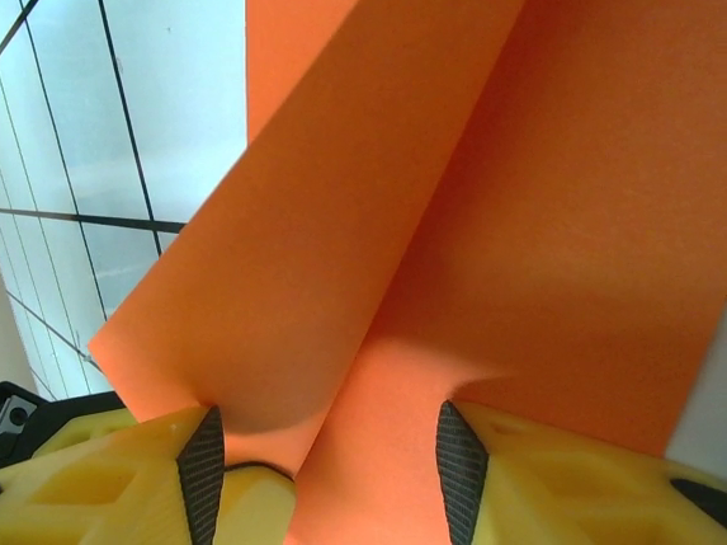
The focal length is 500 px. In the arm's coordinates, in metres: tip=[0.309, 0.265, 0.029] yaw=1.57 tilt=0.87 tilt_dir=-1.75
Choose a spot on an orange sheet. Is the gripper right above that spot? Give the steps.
Orange sheet: at (249, 319)
Going straight down, the gripper lands at: (396, 392)
Gap right in the image ≈ -0.012 m
Gap up in the image ≈ 0.022 m
Image right, in the arm's axes = (cos(yaw), sin(yaw)) = (cos(1.57), sin(1.57)) = (0.001, 1.000)
Image up, in the arm's axes = (-sin(yaw), cos(yaw)) = (-1.000, 0.001)
Move = gap right × image right + gap up × image up = -0.012 × (0.001, 1.000) + 0.022 × (-1.000, 0.001) = (-0.022, -0.012) m
New position = tip + move = (0.309, 0.265) + (-0.022, -0.012) = (0.287, 0.253) m
Distance to move = √((-0.022)² + (-0.012)²) = 0.025 m
Lined up (within 0.02 m)? 0.025 ≥ 0.02, so no
